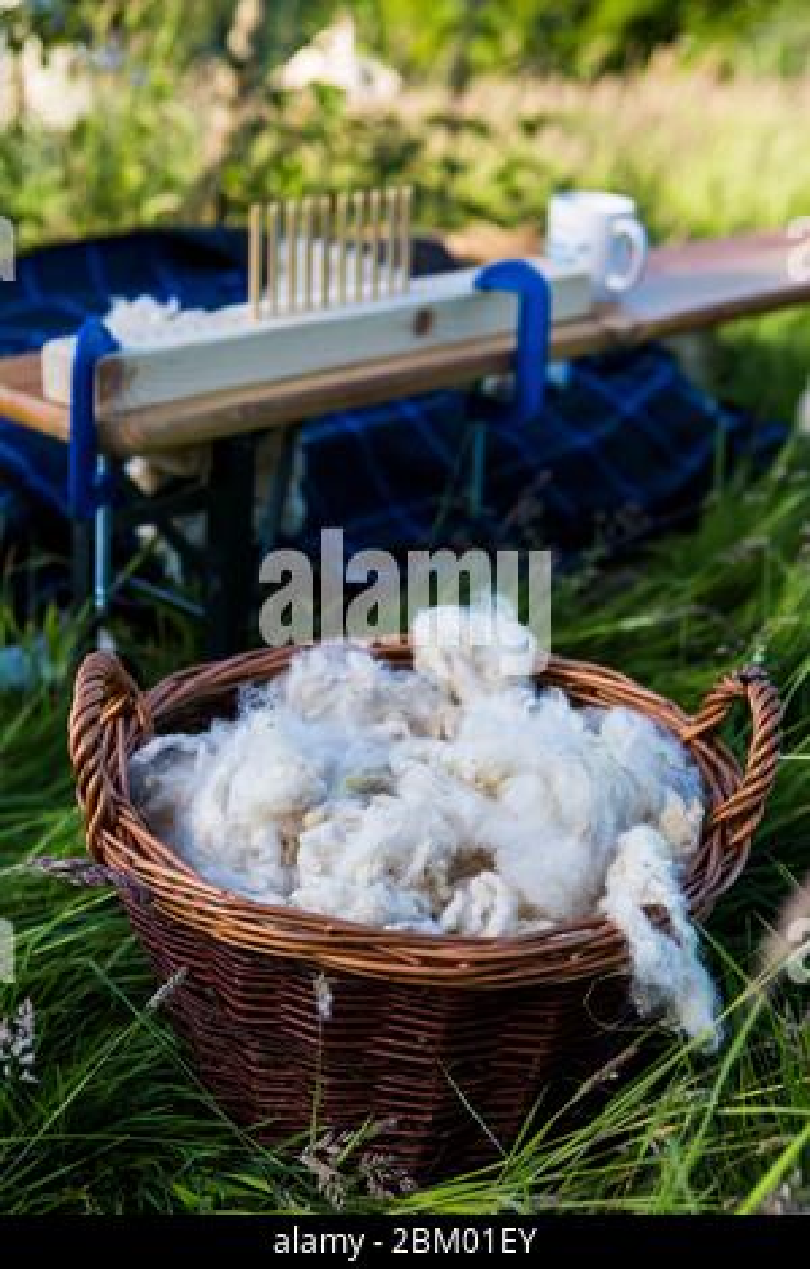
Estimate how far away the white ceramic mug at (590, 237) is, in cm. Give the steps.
Endpoints: (607, 192), (607, 294)
Physical span ≈ 18.1 cm
Span in the image = 294 - 192 = 102 px
Focal length ≈ 1750 px
Distance = focal length × physical span / span in the image = 1750 × 18.1 / 102 = 310.5 cm
